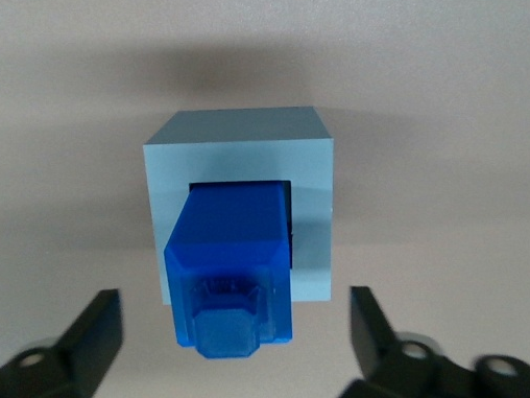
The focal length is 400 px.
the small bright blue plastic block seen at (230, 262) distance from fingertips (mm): 21
